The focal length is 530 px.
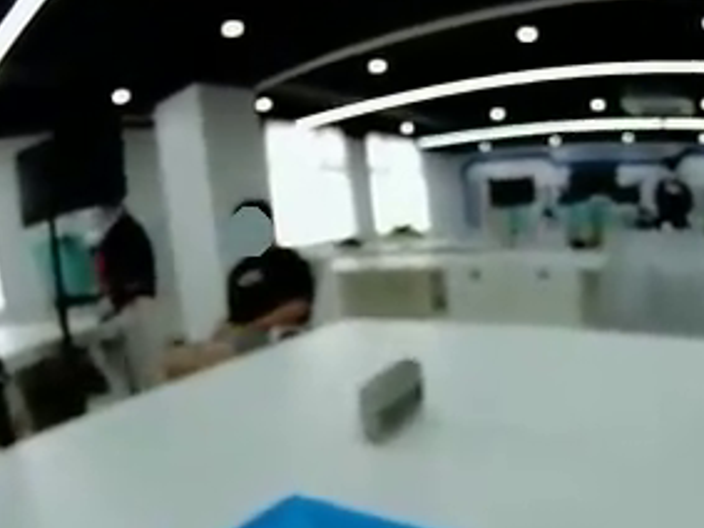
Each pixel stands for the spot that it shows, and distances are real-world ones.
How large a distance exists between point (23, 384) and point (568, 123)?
17.598ft

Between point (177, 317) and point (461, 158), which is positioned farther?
point (461, 158)

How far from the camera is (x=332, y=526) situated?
0.342 m

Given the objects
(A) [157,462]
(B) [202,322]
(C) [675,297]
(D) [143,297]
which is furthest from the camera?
(B) [202,322]

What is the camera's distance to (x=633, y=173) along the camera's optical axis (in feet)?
15.688

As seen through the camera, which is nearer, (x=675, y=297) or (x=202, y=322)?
(x=675, y=297)

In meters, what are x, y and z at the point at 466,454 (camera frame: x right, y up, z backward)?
(0.124, -0.199, -0.525)

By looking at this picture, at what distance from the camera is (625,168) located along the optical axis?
481.8 cm

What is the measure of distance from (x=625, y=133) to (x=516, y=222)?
157.2 centimetres

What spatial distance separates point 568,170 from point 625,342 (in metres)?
4.703

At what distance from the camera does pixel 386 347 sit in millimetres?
1064

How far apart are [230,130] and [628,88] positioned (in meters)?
3.901

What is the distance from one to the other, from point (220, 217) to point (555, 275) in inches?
102.57

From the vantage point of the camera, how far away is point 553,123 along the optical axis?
530.1 cm

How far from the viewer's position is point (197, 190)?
4.085 metres

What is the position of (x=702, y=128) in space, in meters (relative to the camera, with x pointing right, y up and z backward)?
(3.474, 1.600, -4.390)

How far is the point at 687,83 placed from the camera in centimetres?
433.3

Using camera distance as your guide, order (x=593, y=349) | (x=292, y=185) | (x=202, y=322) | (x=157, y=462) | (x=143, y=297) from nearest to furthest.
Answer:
(x=157, y=462) → (x=593, y=349) → (x=143, y=297) → (x=202, y=322) → (x=292, y=185)

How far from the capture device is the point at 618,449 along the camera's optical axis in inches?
19.39

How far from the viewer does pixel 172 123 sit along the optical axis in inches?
166.14

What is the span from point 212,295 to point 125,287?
1666 millimetres

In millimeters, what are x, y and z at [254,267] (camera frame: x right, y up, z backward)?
(-453, -11, -2458)

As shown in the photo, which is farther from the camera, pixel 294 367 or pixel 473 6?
pixel 473 6
